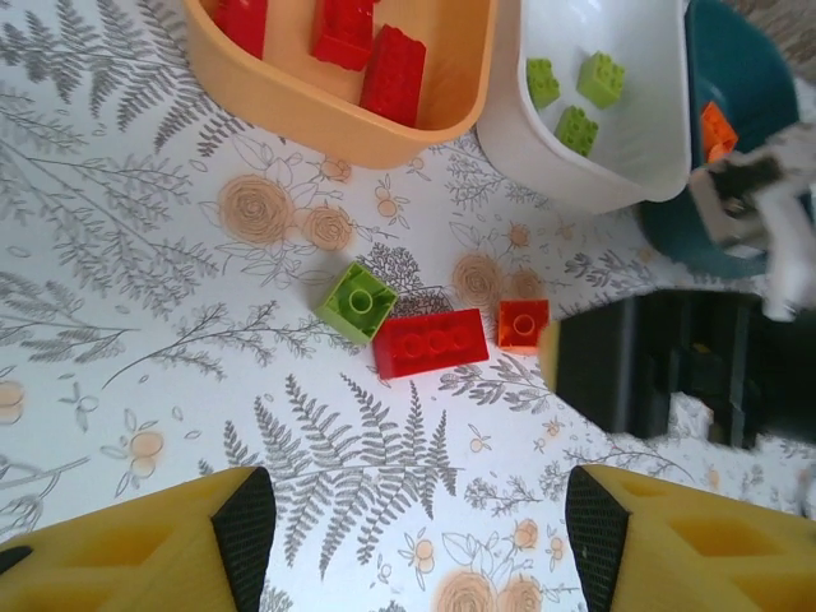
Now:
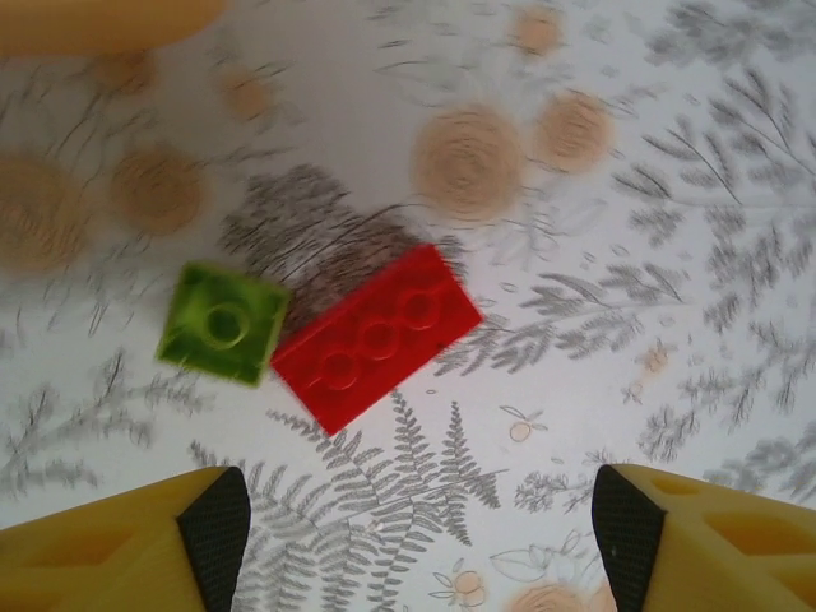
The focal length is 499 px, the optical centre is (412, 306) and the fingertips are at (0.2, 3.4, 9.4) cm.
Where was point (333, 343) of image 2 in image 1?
[413, 331]
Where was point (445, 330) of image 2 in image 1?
[468, 354]
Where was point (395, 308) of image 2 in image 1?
[448, 329]
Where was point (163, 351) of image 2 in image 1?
[325, 300]
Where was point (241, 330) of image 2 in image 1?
[368, 307]
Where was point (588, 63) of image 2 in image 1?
[537, 258]
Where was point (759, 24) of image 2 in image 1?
[608, 274]
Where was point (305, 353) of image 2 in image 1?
[396, 331]
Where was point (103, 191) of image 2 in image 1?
[303, 216]
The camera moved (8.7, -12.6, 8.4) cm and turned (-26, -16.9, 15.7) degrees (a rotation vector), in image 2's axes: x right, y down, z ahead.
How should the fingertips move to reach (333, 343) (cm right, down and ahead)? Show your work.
Match in image 1: (413, 331)
Lens distortion: small
With the camera's turn undone = (413, 331) rotated by (26, 16.9, -15.7) degrees = (546, 65)
Parallax in y = 65 - 343 = -278 px
Pixels from centre = 65 - 306 = -241 px
Depth = (focal length * move down - pixels from centre * move ahead) / parallax = (499 * (-12.6) - (-241) * 8.4) / (-278) = (-6287.4 - (-2024.4)) / (-278) = -4263 / (-278) = 15.3 cm
Right of the camera = (x - centre x) * depth / focal length = (333 - 412) * 15.3 / 499 = -2.4 cm
Down from the camera = (y - centre y) * depth / focal length = (343 - 306) * 15.3 / 499 = 1.1 cm
From the fingertips = (right, down, depth) - fingertips = (-2.4, 1.1, 15.3) - (0.2, 3.4, 9.4) = (-2.6, -2.3, 5.9) cm
Would the fingertips close on that exact spot? no
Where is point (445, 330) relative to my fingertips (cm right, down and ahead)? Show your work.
Match in image 1: (468, 354)
Lens distortion: small
With the camera's turn undone = (468, 354) rotated by (26, 16.9, -15.7) degrees = (616, 71)
Parallax in y = 71 - 330 = -259 px
Pixels from centre = 71 - 306 = -235 px
Depth = (focal length * move down - pixels from centre * move ahead) / parallax = (499 * (-12.6) - (-235) * 8.4) / (-259) = (-6287.4 - (-1974)) / (-259) = -4313.4 / (-259) = 16.7 cm
Right of the camera = (x - centre x) * depth / focal length = (445 - 412) * 16.7 / 499 = 1.1 cm
Down from the camera = (y - centre y) * depth / focal length = (330 - 306) * 16.7 / 499 = 0.8 cm
From the fingertips = (right, down, depth) - fingertips = (1.1, 0.8, 16.7) - (0.2, 3.4, 9.4) = (0.9, -2.6, 7.3) cm
Would the fingertips close on that exact spot? no
